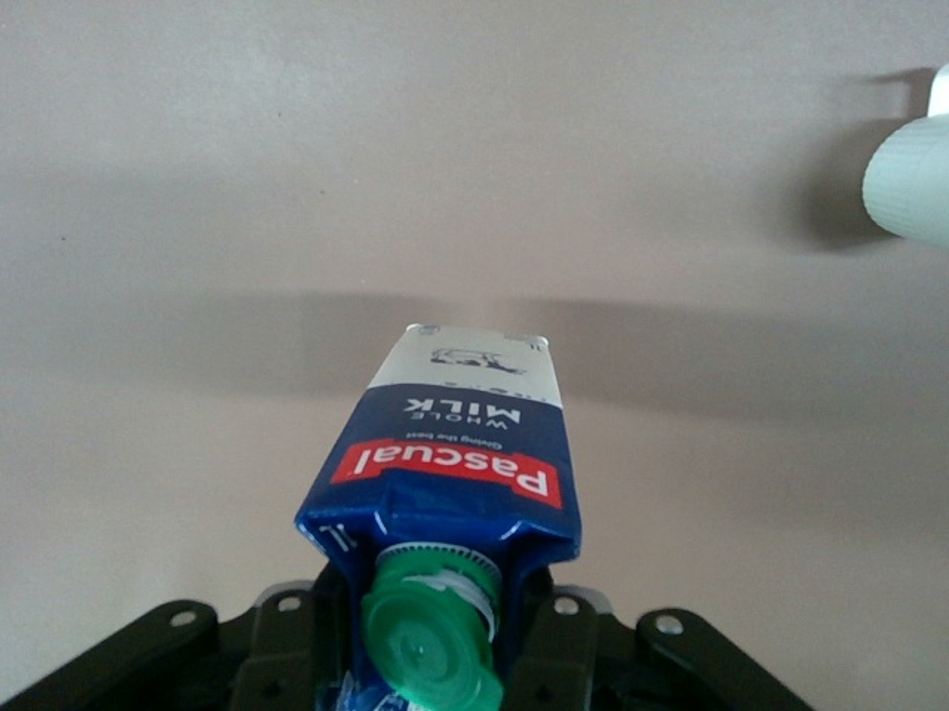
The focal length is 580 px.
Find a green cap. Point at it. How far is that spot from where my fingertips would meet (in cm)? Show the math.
Where the fingertips would meet: at (443, 578), depth: about 16.4 cm
Green cap: at (430, 608), depth: about 11.6 cm
Forward = object depth - fingertip depth = 11.6 - 16.4 = -4.8 cm
Right of the fingertips: about 0.1 cm
Down from the fingertips: about -1.2 cm
Straight-line distance = sqrt(forward^2 + right^2 + down^2) = sqrt((-4.8)^2 + 0.1^2 + (-1.2)^2) = 4.9 cm
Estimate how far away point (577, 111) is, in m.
0.380
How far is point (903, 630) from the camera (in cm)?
51.7
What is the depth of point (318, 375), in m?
0.468
